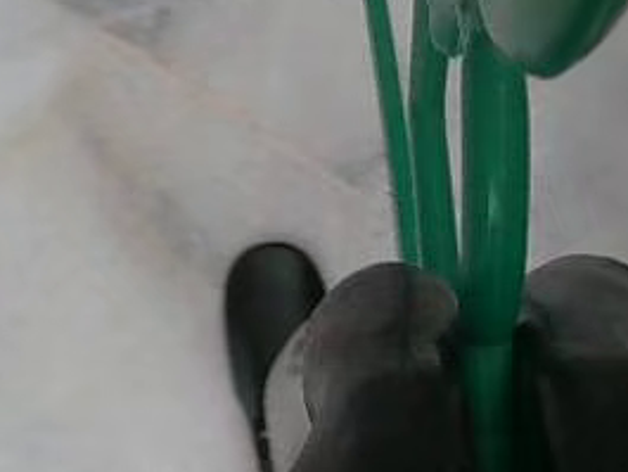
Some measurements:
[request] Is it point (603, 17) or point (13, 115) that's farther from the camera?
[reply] point (13, 115)
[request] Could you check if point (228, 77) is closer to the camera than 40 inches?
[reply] Yes.
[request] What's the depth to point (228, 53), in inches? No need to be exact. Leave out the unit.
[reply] 25
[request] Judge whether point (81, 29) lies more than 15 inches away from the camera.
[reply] Yes.
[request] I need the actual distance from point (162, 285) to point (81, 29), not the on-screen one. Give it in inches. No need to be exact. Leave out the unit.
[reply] 7
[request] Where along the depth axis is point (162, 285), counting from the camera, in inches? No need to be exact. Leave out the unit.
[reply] 25
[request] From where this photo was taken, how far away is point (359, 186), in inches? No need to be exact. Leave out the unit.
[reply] 25
